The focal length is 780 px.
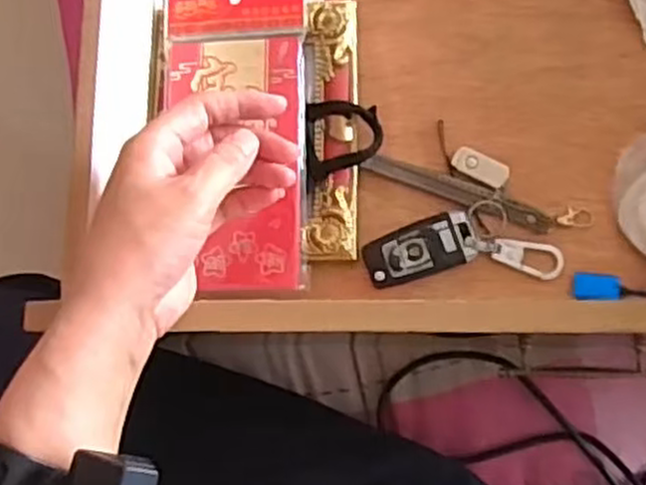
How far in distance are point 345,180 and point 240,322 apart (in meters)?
0.12

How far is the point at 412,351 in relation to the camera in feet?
1.78

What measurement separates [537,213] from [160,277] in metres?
0.27

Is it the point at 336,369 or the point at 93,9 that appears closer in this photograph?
the point at 93,9

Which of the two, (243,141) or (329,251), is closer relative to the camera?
(243,141)

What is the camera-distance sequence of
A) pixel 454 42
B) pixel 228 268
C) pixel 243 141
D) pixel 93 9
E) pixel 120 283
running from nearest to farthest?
pixel 120 283 < pixel 243 141 < pixel 93 9 < pixel 228 268 < pixel 454 42

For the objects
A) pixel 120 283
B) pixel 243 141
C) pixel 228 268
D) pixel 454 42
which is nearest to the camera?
pixel 120 283

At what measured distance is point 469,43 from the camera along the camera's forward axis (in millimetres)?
542

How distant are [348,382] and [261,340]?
2.76 inches

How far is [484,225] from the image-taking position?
0.52 metres

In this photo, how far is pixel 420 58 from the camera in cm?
54.2

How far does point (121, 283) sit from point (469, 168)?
0.878ft

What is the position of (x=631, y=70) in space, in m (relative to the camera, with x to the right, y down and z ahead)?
(0.208, -0.117, 0.535)

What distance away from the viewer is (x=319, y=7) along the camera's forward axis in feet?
1.76

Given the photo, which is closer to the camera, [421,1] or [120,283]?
[120,283]

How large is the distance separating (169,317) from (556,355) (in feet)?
0.92

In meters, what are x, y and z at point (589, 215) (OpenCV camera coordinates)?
(0.172, -0.018, 0.513)

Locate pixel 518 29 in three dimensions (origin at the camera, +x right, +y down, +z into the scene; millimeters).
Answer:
(133, -147, 540)

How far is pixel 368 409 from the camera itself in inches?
21.35

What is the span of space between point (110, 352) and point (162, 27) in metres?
0.29

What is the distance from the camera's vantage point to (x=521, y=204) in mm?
510

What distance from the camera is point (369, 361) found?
545 mm

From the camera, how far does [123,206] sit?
345 mm
